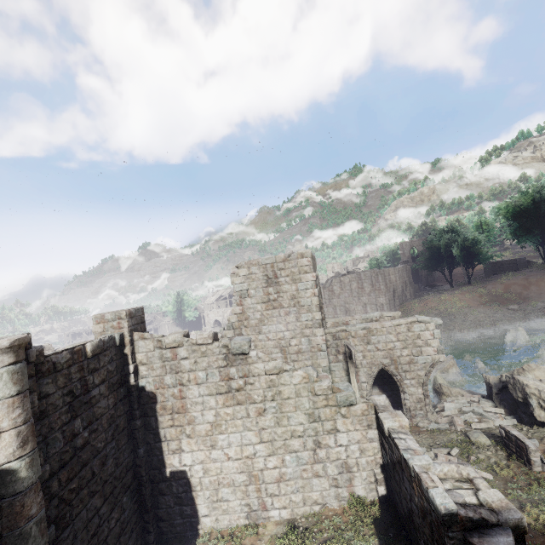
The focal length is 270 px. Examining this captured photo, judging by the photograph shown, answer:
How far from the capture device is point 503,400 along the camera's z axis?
44.7 feet

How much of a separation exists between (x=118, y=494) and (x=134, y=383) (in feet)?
10.8

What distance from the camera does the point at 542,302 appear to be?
34.1m

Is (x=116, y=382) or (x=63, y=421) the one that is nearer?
(x=63, y=421)

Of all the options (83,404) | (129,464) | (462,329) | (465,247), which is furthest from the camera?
(465,247)

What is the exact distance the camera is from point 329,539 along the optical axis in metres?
8.62

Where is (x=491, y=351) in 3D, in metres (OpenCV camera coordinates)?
(22.19, 7.97, 27.58)

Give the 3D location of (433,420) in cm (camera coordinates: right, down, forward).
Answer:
(843, 776, 1430)

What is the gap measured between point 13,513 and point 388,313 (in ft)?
58.6

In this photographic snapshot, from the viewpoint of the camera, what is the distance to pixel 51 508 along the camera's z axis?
6.52 meters

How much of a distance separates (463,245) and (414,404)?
133 feet

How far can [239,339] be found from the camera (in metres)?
10.3

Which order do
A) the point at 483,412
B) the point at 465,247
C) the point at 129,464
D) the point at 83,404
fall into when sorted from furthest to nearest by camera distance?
the point at 465,247, the point at 483,412, the point at 129,464, the point at 83,404

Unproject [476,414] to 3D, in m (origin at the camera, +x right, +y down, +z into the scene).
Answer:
(9.99, 6.94, 13.34)

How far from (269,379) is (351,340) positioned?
690 centimetres

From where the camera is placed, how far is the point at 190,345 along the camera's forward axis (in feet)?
33.4

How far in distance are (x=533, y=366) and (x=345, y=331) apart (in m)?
12.0

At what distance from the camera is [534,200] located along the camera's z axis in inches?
1471

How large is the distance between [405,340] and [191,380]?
1115cm

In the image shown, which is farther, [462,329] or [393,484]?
[462,329]

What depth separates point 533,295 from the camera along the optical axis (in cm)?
3559

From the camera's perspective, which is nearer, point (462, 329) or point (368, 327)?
point (368, 327)

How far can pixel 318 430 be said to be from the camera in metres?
9.84
